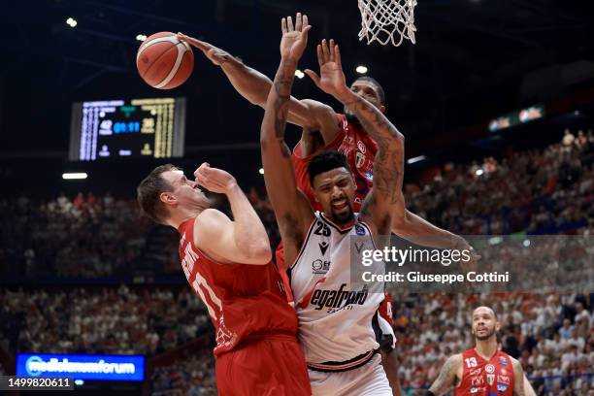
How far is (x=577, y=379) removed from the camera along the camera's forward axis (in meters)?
10.6

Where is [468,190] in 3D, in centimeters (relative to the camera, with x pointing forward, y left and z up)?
(1786, -376, 16)

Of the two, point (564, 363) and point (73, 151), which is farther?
point (73, 151)

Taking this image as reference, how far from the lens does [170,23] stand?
658 inches

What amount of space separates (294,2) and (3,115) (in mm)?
9851

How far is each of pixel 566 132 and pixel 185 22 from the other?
325 inches

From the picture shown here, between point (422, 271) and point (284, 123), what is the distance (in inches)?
208

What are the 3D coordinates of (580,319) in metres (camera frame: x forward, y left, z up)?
(11.51, -4.01, -1.72)

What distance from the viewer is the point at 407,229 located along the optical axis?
5066 mm

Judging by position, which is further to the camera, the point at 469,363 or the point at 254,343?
the point at 469,363

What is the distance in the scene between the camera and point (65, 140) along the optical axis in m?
22.2

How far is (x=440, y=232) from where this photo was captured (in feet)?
16.9

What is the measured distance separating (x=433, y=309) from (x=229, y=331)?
442 inches

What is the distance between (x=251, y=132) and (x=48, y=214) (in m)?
6.01

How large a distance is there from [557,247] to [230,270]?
10.1 meters

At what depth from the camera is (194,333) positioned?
725 inches

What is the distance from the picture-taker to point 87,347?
18406 millimetres

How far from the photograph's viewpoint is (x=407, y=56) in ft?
62.5

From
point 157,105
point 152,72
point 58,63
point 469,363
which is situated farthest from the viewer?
point 58,63

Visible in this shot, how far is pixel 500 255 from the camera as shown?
41.0 feet

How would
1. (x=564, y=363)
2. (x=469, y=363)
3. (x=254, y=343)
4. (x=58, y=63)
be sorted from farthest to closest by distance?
(x=58, y=63)
(x=564, y=363)
(x=469, y=363)
(x=254, y=343)

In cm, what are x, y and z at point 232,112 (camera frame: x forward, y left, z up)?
(2139, 170, 226)
